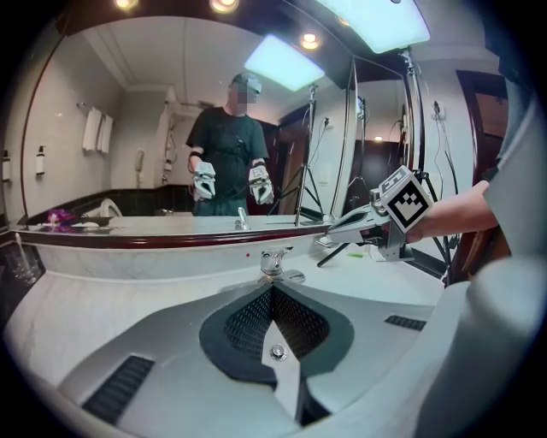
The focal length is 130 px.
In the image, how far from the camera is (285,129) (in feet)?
5.339

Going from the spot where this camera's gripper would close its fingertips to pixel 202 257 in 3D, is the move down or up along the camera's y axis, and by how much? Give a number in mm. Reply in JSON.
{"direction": "down", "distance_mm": 52}

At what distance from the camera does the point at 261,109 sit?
1604 mm

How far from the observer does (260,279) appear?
0.309 m

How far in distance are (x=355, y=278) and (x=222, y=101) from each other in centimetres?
240.9

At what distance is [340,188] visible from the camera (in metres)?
0.876

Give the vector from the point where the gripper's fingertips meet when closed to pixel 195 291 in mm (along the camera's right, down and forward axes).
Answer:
(-199, 133, 161)

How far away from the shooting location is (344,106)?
2.546 ft

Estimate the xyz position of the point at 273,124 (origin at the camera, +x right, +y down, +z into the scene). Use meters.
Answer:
(0.040, -1.403, 1.690)

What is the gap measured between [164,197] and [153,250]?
1.910 m

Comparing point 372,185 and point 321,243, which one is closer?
point 321,243

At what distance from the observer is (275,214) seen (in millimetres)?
1105

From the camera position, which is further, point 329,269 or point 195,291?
point 329,269

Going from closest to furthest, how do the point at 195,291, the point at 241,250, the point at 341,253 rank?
the point at 195,291 → the point at 241,250 → the point at 341,253

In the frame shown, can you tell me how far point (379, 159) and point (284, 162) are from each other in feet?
4.404

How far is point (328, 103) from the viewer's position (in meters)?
0.890

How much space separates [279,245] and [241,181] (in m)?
0.615

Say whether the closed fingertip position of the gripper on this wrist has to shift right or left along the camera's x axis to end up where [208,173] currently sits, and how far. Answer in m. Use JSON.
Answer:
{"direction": "left", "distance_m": 0.310}

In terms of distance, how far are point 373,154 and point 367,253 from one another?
660mm

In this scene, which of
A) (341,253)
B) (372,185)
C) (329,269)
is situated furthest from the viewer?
(372,185)

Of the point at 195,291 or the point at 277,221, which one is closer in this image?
the point at 195,291

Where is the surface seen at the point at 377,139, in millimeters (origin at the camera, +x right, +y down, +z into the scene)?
(729, -535, 655)

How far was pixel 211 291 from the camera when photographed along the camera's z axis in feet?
0.932

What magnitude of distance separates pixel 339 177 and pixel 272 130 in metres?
1.411

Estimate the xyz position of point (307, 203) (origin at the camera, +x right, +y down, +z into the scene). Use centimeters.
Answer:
(32.9, -13.1, 114.8)

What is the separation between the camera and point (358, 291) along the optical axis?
0.338 meters

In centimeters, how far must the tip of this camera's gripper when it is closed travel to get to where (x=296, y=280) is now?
30.7
